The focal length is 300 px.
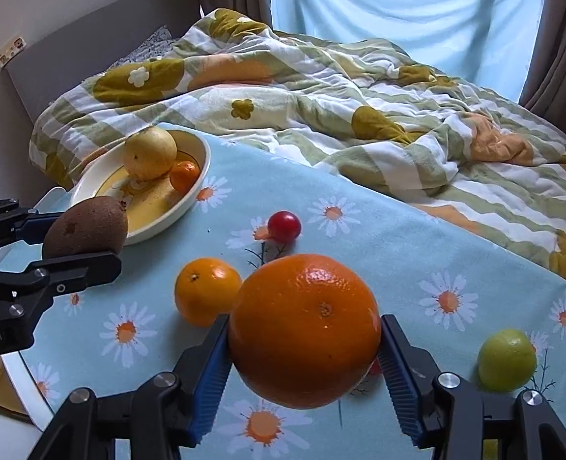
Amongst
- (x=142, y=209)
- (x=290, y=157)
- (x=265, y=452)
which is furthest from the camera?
(x=290, y=157)

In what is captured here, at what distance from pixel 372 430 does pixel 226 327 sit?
0.161 metres

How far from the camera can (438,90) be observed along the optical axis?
0.831 meters

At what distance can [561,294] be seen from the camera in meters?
0.221

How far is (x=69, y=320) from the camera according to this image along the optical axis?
0.843ft

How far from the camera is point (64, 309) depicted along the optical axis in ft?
0.871

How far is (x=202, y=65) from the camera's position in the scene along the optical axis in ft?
2.755

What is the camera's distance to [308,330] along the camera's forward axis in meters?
0.089

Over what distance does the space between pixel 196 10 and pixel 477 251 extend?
1.801 metres

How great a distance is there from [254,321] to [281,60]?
93.4cm

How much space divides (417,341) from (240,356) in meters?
0.185

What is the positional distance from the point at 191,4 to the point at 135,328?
1.746m

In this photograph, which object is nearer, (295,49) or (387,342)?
(387,342)

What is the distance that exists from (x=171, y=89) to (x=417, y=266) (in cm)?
92.1

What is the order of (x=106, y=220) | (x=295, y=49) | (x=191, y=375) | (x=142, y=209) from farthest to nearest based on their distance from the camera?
(x=295, y=49)
(x=142, y=209)
(x=106, y=220)
(x=191, y=375)

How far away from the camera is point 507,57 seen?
900 mm

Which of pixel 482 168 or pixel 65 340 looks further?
pixel 482 168

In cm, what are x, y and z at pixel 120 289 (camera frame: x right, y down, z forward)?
(-17.0, 6.0, 27.8)

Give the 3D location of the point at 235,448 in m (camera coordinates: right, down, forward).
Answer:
(-0.039, 0.163, 0.181)

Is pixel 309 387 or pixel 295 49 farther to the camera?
pixel 295 49

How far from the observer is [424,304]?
0.242m

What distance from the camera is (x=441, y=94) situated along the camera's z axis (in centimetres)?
81.3

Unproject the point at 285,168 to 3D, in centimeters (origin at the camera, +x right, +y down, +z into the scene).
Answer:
(0.2, -7.5, 36.7)
